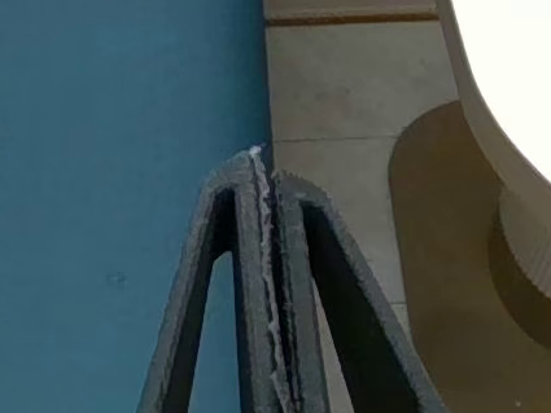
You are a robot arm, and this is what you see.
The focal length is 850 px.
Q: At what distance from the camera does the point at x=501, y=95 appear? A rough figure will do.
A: 37 centimetres.
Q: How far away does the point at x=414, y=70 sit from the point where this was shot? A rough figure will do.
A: 164 centimetres.
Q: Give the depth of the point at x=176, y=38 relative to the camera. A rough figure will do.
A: 89 centimetres.
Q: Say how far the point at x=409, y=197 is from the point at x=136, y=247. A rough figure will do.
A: 74 centimetres.
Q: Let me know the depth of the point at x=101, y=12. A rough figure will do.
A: 93 centimetres.
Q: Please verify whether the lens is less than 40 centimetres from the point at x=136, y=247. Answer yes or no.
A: No.
